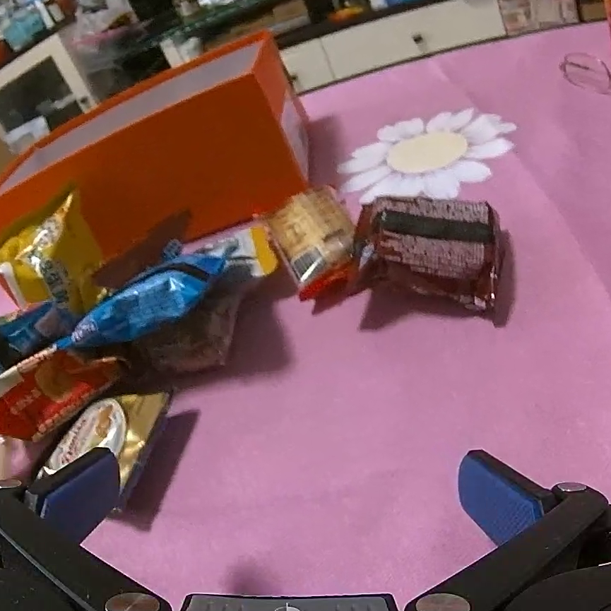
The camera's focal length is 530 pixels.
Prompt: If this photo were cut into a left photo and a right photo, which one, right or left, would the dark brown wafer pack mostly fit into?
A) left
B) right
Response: B

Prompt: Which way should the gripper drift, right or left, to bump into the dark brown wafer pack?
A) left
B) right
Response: B

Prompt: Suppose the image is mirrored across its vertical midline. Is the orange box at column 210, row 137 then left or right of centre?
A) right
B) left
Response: A

